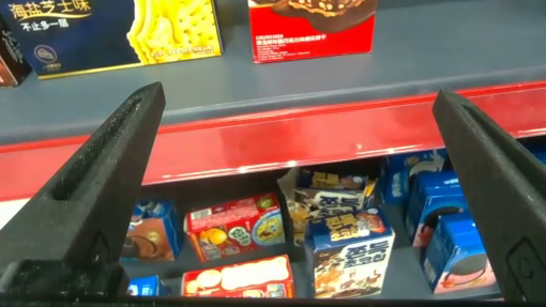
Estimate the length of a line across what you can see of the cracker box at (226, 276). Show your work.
Real size ≈ 16.4 cm
Opposite edges: (183, 276), (291, 276)
Size in pixels = 291 − 183 = 108 px
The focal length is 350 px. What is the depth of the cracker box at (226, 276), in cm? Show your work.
Depth = focal length × real size / size in pixels = 350 × 16.4 / 108 = 53.1 cm
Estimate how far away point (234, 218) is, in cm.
58.1
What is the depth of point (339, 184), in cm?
53.0
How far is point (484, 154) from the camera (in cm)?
9.7
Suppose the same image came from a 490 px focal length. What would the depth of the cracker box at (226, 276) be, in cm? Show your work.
Depth = focal length × real size / size in pixels = 490 × 16.4 / 108 = 74.4 cm
